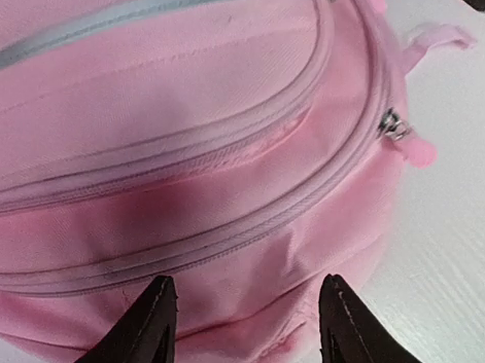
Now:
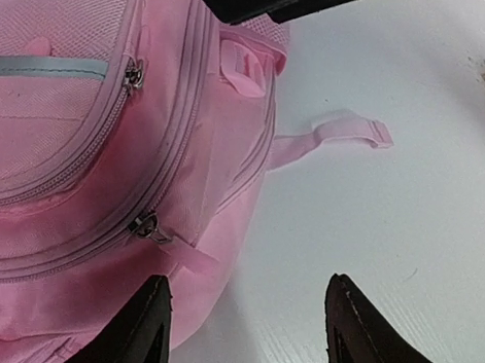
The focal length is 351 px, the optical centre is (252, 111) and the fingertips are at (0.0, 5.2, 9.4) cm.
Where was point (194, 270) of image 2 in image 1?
[415, 165]
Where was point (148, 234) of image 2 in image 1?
[393, 131]
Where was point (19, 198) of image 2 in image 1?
[267, 131]
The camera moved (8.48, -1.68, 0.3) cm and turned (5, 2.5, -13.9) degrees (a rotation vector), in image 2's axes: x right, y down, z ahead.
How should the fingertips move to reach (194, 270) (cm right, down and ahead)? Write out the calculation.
In image 1: (415, 165)
Lens distortion: too large to triangulate
Estimated depth ≈ 14.2 cm
Right of the camera ≈ -2.6 cm
Down from the camera ≈ 7.0 cm
Offset = (right, down, depth) - fingertips = (-2.6, 7.0, 14.2) - (0.0, 5.2, 9.4) = (-2.6, 1.8, 4.8) cm
Would the fingertips close on that exact spot? no
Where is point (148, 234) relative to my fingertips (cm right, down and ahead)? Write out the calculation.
In image 1: (393, 131)
Lens distortion: noticeable, but triangulation still works here
Without the rotation = (393, 131) rotated by (-5, -2.5, 13.9) degrees = (365, 193)
Shift in x = 365 - 148 = 217 px
Pixels from centre = 365 - 252 = 113 px
Depth = (focal length · move right - pixels from centre · move ahead) / shift = (351 · 8.48 - 113 · 0.3) / 217 = (2976.48 - 33.9) / 217 = 2942.58 / 217 = 13.6 cm
Right of the camera ≈ -4.3 cm
Down from the camera ≈ 5.1 cm
Offset = (right, down, depth) - fingertips = (-4.3, 5.1, 13.6) - (0.0, 5.2, 9.4) = (-4.3, -0.1, 4.2) cm
Would the fingertips close on that exact spot? no
